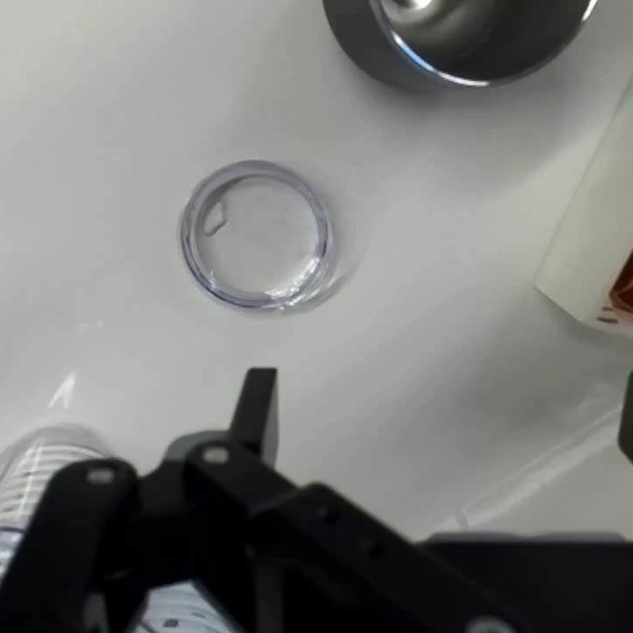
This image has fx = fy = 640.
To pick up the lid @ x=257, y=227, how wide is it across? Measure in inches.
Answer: To fit around the lid @ x=257, y=227, the fingers should spread 3.1 inches.
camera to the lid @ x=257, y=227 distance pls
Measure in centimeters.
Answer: Along the camera's viewing axis, the lid @ x=257, y=227 is 33.3 centimeters out.
